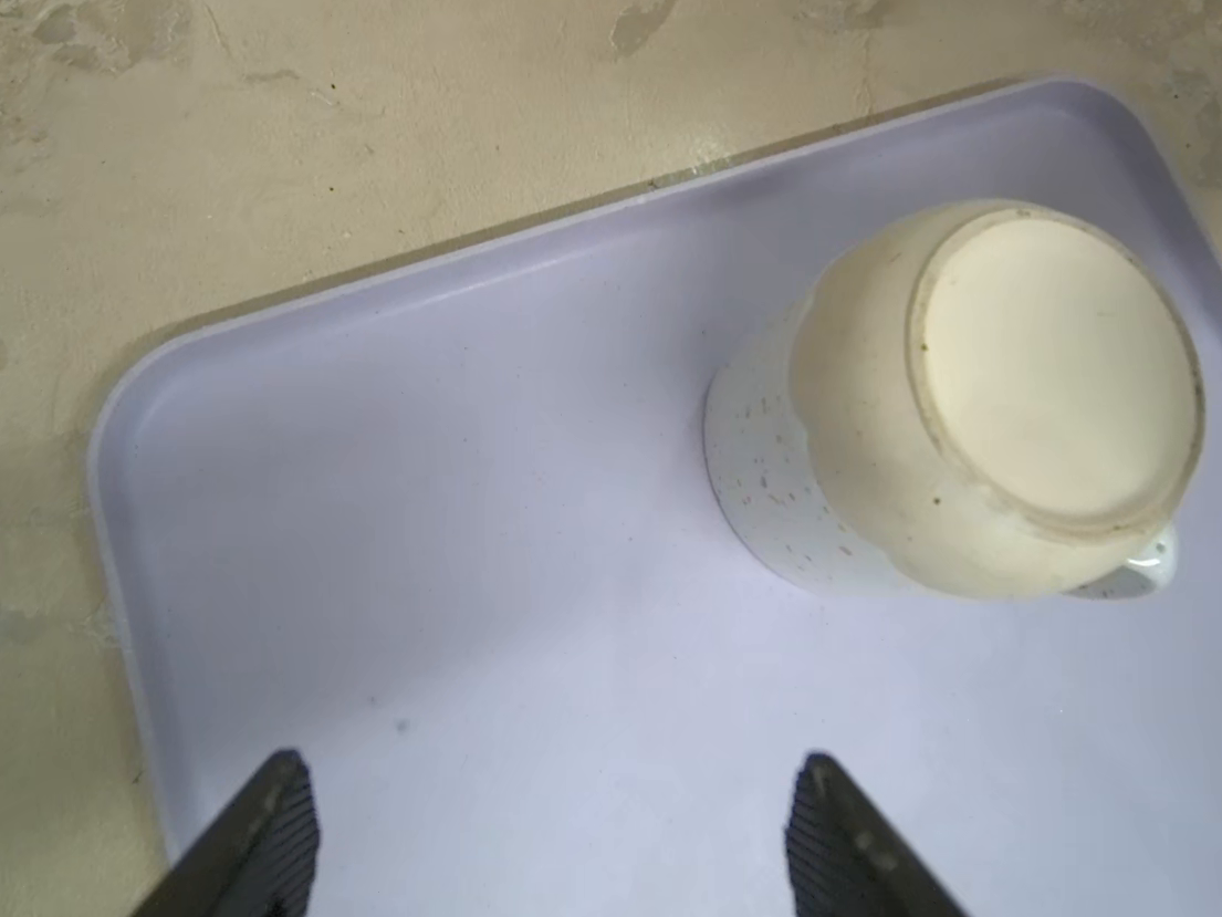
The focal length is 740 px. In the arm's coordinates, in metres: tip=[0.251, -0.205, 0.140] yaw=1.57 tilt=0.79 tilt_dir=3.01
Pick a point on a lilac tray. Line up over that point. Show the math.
Lilac tray: pixel (460, 653)
Going straight down, the gripper lands at: (495, 711)
Gap right in the image ≈ -0.010 m
Gap up in the image ≈ 0.014 m
Image right, in the arm's axes = (cos(yaw), sin(yaw)) = (cos(1.57), sin(1.57)) = (0.001, 1.000)
Image up, in the arm's axes = (-sin(yaw), cos(yaw)) = (-1.000, 0.001)
Move = gap right * image right + gap up * image up = -0.010 * (0.001, 1.000) + 0.014 * (-1.000, 0.001) = (-0.014, -0.010) m
New position = tip + move = (0.251, -0.205) + (-0.014, -0.010) = (0.237, -0.215) m
Length of the move = sqrt((-0.014)^2 + (-0.010)^2) = 0.017 m
Lined up before the move (within 0.02 m)? 0.017 < 0.02, so yes
